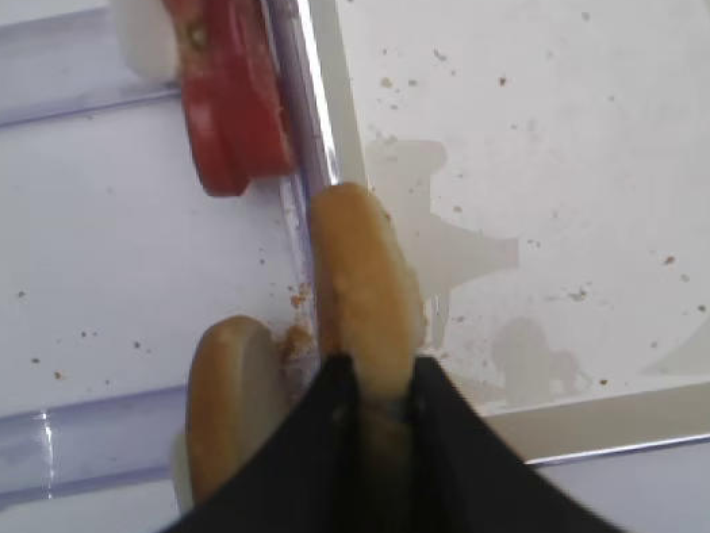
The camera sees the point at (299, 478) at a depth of 8 cm.
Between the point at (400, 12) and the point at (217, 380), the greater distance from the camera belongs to the point at (400, 12).
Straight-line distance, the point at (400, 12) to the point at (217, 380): 14 cm.
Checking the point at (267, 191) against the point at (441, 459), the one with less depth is the point at (441, 459).
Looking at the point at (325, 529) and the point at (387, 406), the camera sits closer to the point at (325, 529).
